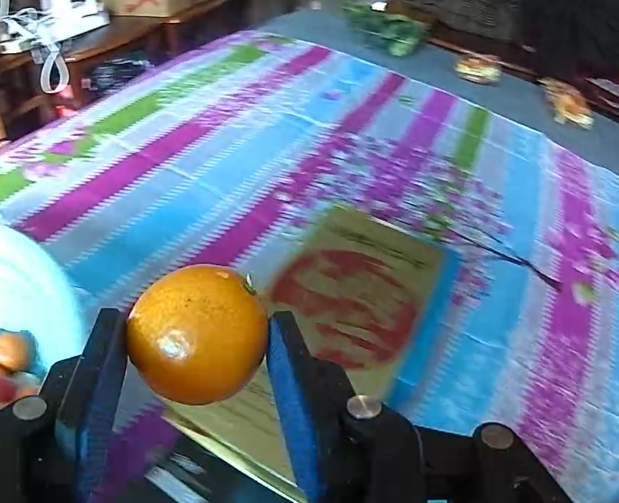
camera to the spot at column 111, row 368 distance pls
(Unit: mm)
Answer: 90
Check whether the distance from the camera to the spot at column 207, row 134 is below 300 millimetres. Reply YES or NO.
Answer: NO.
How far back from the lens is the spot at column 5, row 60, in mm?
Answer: 992
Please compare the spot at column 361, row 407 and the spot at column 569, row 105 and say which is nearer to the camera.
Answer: spot at column 361, row 407
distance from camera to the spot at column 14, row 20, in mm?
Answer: 965
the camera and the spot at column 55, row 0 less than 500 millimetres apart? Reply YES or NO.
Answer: NO.
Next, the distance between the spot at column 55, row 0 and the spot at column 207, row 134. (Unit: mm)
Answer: 1017
